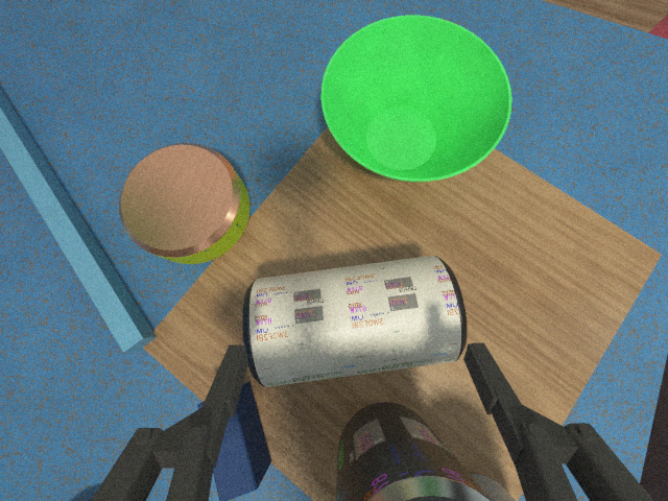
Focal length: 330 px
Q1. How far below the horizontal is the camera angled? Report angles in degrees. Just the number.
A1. 78

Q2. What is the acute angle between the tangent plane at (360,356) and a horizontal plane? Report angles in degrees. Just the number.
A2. 39

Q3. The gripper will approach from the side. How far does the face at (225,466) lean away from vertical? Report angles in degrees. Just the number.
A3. 90

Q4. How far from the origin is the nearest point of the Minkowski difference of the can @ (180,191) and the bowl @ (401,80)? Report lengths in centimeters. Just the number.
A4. 7.3

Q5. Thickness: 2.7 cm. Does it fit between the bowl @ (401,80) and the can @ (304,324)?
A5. yes

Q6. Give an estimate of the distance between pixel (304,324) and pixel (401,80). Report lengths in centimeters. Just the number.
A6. 20.4

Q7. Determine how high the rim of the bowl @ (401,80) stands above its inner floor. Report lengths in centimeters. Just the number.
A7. 5.4

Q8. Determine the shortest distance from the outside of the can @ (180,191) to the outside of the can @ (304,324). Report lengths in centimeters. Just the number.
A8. 4.0

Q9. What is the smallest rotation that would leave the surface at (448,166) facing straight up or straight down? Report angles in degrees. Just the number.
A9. 60

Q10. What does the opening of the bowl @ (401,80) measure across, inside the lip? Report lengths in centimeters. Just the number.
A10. 12.0

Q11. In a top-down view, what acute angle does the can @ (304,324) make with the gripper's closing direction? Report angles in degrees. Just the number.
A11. 7

